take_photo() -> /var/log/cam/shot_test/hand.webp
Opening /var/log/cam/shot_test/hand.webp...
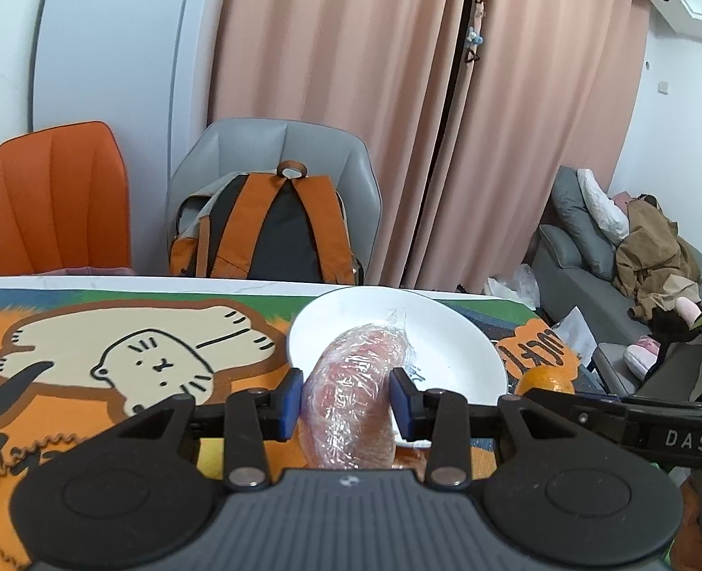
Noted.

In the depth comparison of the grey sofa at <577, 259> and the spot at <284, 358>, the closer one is the spot at <284, 358>.
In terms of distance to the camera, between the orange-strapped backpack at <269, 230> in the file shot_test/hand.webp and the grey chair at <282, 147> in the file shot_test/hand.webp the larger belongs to the grey chair.
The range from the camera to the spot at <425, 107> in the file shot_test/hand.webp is 1.30 m.
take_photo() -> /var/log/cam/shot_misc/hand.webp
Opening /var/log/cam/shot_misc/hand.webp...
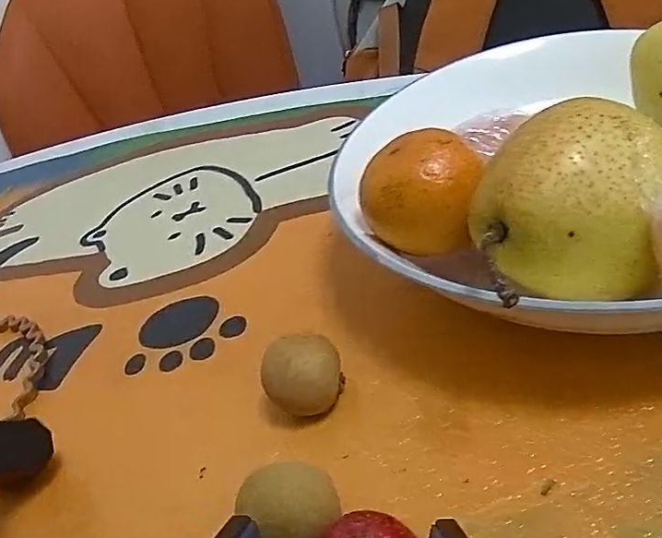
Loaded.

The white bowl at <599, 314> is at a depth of 0.16 m.
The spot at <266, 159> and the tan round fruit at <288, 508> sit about 0.25 m from each other.
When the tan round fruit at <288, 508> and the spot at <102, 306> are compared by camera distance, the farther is the spot at <102, 306>.
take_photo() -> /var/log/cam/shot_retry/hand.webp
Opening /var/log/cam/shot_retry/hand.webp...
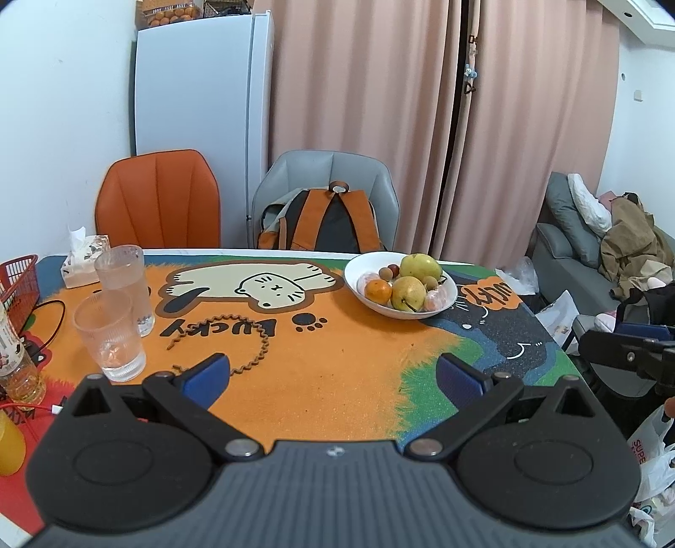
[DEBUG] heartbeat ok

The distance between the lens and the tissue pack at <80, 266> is 0.47 m.
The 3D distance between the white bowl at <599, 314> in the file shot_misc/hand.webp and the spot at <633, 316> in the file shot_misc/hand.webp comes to 0.01 m.
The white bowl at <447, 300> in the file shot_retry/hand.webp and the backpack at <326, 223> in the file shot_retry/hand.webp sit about 0.48 m from each other.
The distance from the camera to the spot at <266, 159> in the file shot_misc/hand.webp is 0.38 m.
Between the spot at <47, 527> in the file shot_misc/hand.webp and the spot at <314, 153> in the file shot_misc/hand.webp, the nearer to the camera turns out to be the spot at <47, 527> in the file shot_misc/hand.webp.
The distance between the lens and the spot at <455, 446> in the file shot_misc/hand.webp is 0.19 m.
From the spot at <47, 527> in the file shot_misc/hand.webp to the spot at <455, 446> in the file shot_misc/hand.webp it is 0.14 m.
